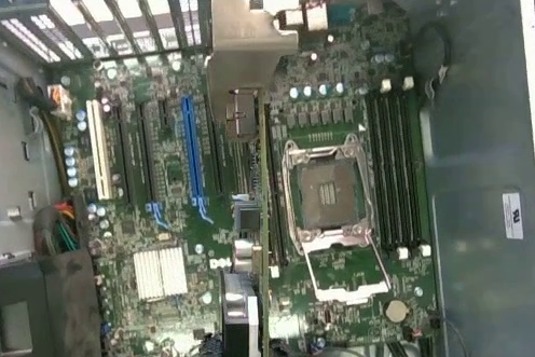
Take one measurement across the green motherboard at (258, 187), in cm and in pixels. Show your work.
Actual span ≈ 31.1 cm
Endpoints: (77, 212), (422, 165)
Apparent span = √((422 - 77)² + (212 - 165)²) = 348 px
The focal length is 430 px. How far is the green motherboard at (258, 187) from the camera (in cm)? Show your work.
Depth = focal length · actual span / apparent span = 430 · 31.1 / 348 = 38.4 cm
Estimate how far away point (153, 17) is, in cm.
31.0
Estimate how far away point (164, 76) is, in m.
0.379
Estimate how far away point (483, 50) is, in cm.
27.9
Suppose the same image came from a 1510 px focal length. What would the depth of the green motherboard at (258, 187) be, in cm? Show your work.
Depth = focal length · actual span / apparent span = 1510 · 31.1 / 348 = 134.9 cm
